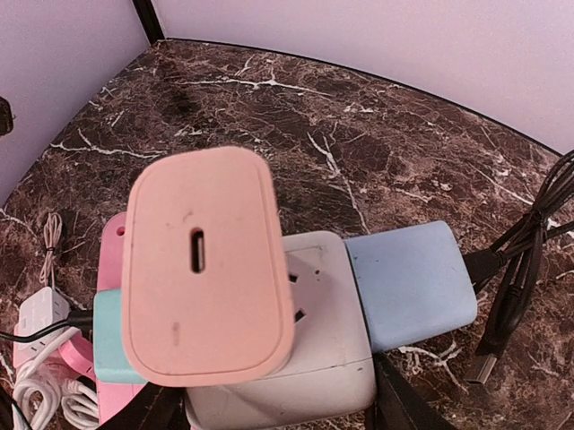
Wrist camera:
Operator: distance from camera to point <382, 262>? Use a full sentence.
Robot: The distance from the camera to point <382, 262> is 3.8 in.
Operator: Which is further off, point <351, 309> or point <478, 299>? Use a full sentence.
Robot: Given point <351, 309> and point <478, 299>, the farther one from the lens is point <478, 299>.
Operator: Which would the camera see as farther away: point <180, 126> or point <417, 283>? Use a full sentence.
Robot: Of point <180, 126> and point <417, 283>, the more remote from the camera is point <180, 126>.
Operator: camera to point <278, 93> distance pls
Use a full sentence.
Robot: The camera depth at point <278, 93> is 17.7 in.
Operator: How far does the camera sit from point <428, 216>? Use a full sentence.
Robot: In this image, the depth of point <428, 216> is roughly 12.9 in.
